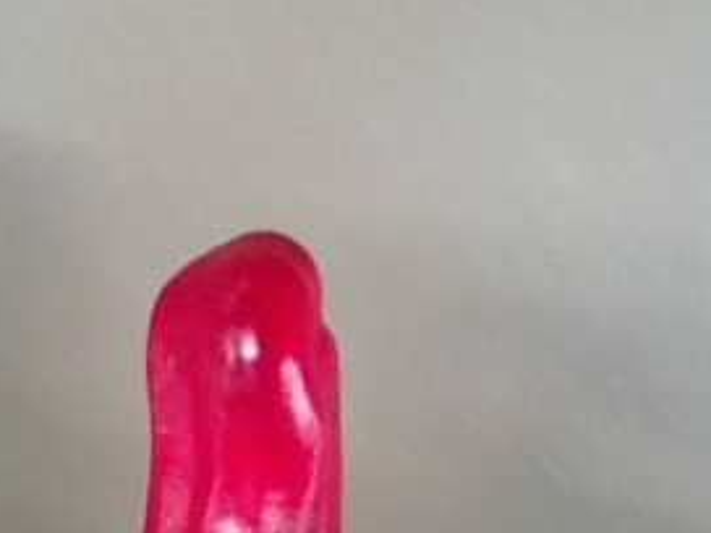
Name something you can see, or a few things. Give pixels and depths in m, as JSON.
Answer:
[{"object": "chili pepper", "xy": [233, 448], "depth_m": 0.133}]

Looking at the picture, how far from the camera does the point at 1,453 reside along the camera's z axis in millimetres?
290

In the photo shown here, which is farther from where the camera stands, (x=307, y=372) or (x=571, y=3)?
(x=571, y=3)

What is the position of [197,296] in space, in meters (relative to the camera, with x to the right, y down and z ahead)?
(-0.021, 0.004, 0.135)

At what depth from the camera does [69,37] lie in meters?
0.275

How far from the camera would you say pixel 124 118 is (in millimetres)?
280

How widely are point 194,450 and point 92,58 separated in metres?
0.172

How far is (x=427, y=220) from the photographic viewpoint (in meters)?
0.293

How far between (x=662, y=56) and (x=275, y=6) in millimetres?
109

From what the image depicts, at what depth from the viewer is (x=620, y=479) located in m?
0.311

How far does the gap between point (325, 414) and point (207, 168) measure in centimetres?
15.9

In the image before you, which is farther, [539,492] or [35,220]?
[539,492]

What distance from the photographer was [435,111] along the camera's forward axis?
28.8 cm

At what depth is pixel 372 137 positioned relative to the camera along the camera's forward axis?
0.288m

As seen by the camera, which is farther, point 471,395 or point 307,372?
point 471,395

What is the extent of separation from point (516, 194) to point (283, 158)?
67 mm

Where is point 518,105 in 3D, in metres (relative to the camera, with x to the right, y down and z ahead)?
(0.045, -0.045, 0.290)

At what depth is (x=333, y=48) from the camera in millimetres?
283
